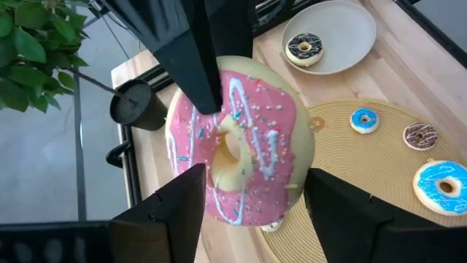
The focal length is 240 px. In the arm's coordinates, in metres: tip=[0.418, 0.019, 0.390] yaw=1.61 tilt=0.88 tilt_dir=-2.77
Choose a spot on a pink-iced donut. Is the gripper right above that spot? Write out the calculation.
Pink-iced donut: pixel (255, 181)
Where the gripper would land: (257, 175)
Error right in the picture ≈ 0.001 m
Error up in the picture ≈ -0.005 m
Picture right, in the arm's axes = (cos(yaw), sin(yaw)) = (cos(1.61), sin(1.61)) = (-0.039, 0.999)
Picture up, in the arm's axes = (-sin(yaw), cos(yaw)) = (-0.999, -0.039)
Move = error right · picture right + error up · picture up = 0.001 · (-0.039, 0.999) + (-0.005) · (-0.999, -0.039) = (0.005, 0.001) m
Target = tip + move = (0.418, 0.019) + (0.005, 0.001) = (0.423, 0.020) m
Length of the move = √(0.005² + 0.001²) = 0.005 m
Lined up (within 0.02 m)? 0.005 < 0.02, so yes
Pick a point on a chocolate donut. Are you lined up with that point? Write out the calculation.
Chocolate donut: pixel (420, 134)
Where the gripper would land: (257, 175)
Error right in the picture ≈ 0.193 m
Error up in the picture ≈ 0.153 m
Picture right, in the arm's axes = (cos(yaw), sin(yaw)) = (cos(1.61), sin(1.61)) = (-0.039, 0.999)
Picture up, in the arm's axes = (-sin(yaw), cos(yaw)) = (-0.999, -0.039)
Move = error right · picture right + error up · picture up = 0.193 · (-0.039, 0.999) + 0.153 · (-0.999, -0.039) = (-0.160, 0.187) m
Target = tip + move = (0.418, 0.019) + (-0.160, 0.187) = (0.258, 0.206) m
Length of the move = √((-0.160)² + 0.187²) = 0.246 m
Lined up (within 0.02 m)? 0.246 ≥ 0.02, so no
